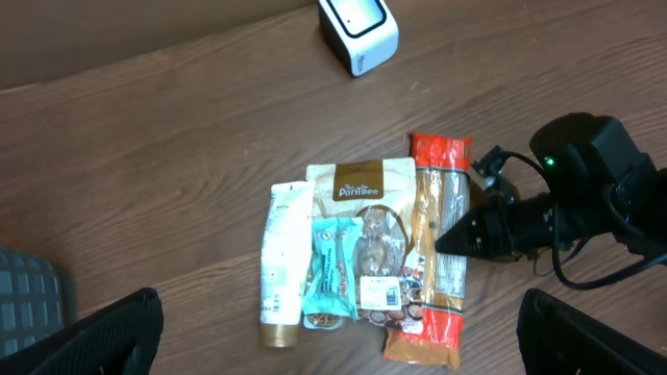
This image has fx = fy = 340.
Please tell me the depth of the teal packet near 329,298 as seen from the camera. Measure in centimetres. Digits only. 42.1
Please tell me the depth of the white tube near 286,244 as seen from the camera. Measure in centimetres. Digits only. 44.7
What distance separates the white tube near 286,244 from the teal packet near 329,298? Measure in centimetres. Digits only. 9.0
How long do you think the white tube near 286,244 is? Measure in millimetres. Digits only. 214
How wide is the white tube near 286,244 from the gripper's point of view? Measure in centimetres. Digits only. 6.1
